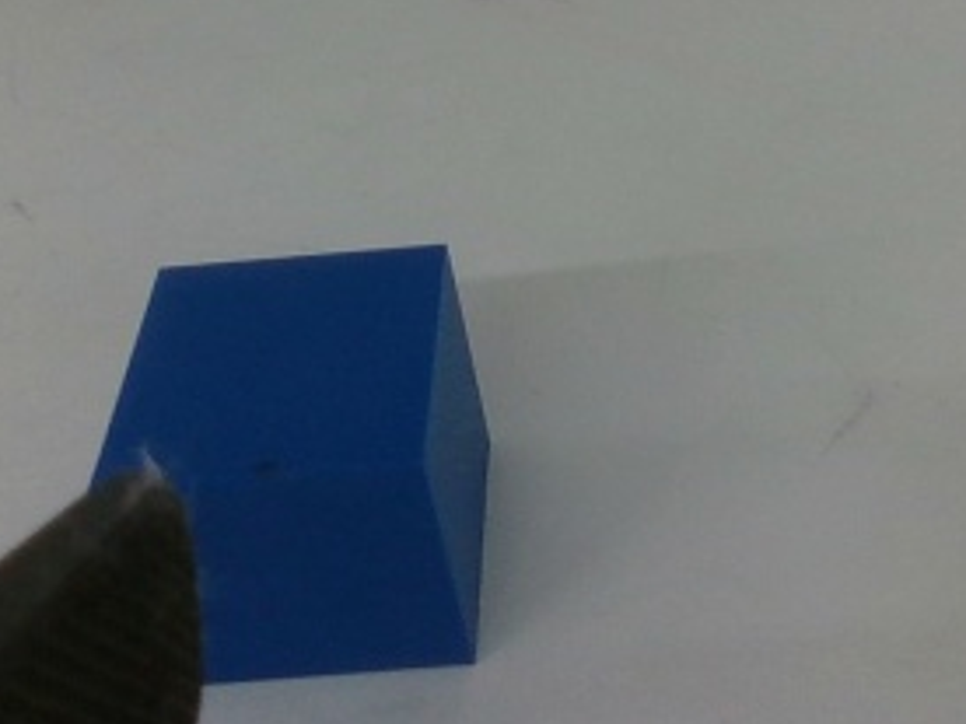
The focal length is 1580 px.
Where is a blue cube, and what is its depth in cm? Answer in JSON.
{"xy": [302, 456], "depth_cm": 24.1}
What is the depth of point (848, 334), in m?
0.321
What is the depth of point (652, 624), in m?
0.272
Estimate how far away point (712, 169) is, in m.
0.368
